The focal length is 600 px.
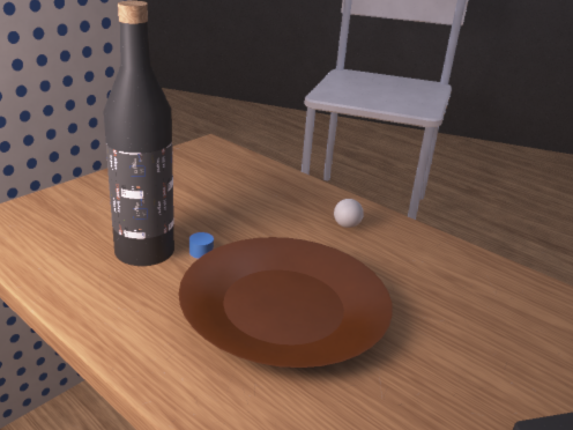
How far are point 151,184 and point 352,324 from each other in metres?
0.27

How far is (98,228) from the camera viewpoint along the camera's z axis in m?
0.79

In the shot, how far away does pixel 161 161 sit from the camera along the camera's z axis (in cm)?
67.2

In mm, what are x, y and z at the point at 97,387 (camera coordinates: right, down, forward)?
(-186, 170, 578)

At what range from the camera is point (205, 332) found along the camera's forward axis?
0.60 meters

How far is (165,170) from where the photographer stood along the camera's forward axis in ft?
2.25

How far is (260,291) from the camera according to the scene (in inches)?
27.34

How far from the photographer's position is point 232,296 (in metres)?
0.68

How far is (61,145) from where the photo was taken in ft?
3.78

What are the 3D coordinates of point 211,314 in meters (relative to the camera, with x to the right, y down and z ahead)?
(-0.081, 0.107, 0.641)

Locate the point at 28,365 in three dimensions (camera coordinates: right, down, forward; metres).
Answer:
(-0.573, 0.334, 1.290)

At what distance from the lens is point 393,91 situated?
6.929ft

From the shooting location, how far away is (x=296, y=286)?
2.330ft
